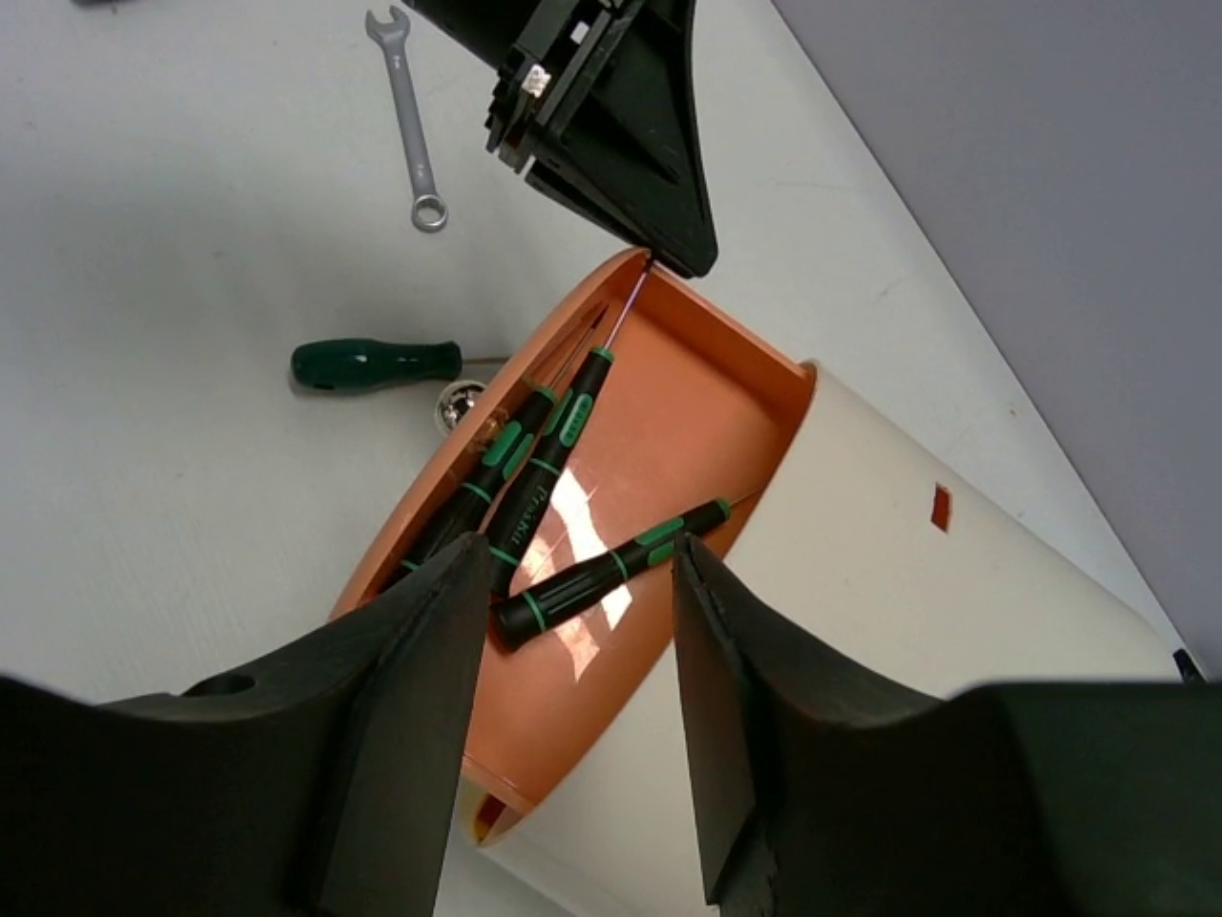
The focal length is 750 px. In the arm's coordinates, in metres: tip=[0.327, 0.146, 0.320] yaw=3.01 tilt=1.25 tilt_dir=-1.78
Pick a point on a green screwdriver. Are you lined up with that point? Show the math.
Green screwdriver: pixel (566, 593)
Where the gripper would land if lowered vertically: (511, 628)
Error right in the image ≈ 0.018 m
Error up in the image ≈ 0.014 m
Image right, in the arm's axes = (cos(yaw), sin(yaw)) = (cos(3.01), sin(3.01)) = (-0.991, 0.131)
Image up, in the arm's axes = (-sin(yaw), cos(yaw)) = (-0.131, -0.991)
Move = error right × image right + error up × image up = 0.018 × (-0.991, 0.131) + 0.014 × (-0.131, -0.991) = (-0.020, -0.012) m
Target = tip + move = (0.327, 0.146) + (-0.020, -0.012) = (0.307, 0.134) m
Distance to move = √((-0.020)² + (-0.012)²) = 0.023 m
Lined up (within 0.02 m)? 0.023 ≥ 0.02, so no
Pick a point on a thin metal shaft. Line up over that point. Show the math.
Thin metal shaft: pixel (634, 295)
Where the gripper would land if lowered vertically: (511, 628)
Error right in the image ≈ 0.039 m
Error up in the image ≈ 0.127 m
Image right, in the arm's axes = (cos(yaw), sin(yaw)) = (cos(3.01), sin(3.01)) = (-0.991, 0.131)
Image up, in the arm's axes = (-sin(yaw), cos(yaw)) = (-0.131, -0.991)
Move = error right × image right + error up × image up = 0.039 × (-0.991, 0.131) + 0.127 × (-0.131, -0.991) = (-0.055, -0.121) m
Target = tip + move = (0.327, 0.146) + (-0.055, -0.121) = (0.272, 0.025) m
Distance to move = √((-0.055)² + (-0.121)²) = 0.133 m
Lined up before moving (within 0.02 m)? 0.133 ≥ 0.02, so no
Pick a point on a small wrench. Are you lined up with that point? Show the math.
Small wrench: pixel (430, 211)
Where the gripper would land if lowered vertically: (511, 628)
Error right in the image ≈ -0.050 m
Error up in the image ≈ 0.302 m
Image right, in the arm's axes = (cos(yaw), sin(yaw)) = (cos(3.01), sin(3.01)) = (-0.991, 0.131)
Image up, in the arm's axes = (-sin(yaw), cos(yaw)) = (-0.131, -0.991)
Move = error right × image right + error up × image up = -0.050 × (-0.991, 0.131) + 0.302 × (-0.131, -0.991) = (0.010, -0.306) m
Target = tip + move = (0.327, 0.146) + (0.010, -0.306) = (0.337, -0.160) m
Distance to move = √(0.010² + (-0.306)²) = 0.306 m
Lined up (within 0.02 m)? 0.306 ≥ 0.02, so no
